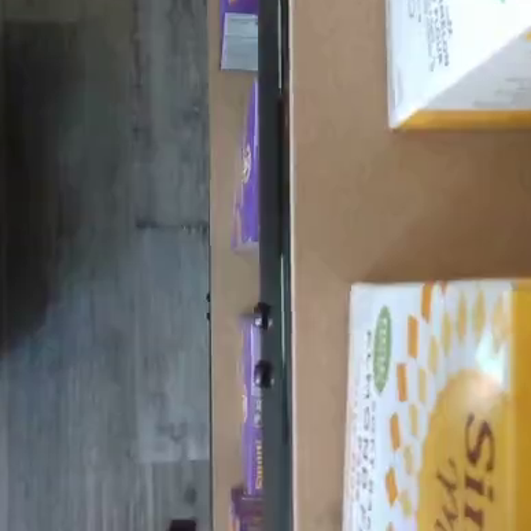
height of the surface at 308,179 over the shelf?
0.0 centimeters

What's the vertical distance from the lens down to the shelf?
24.0 centimeters

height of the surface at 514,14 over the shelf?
9.5 centimeters

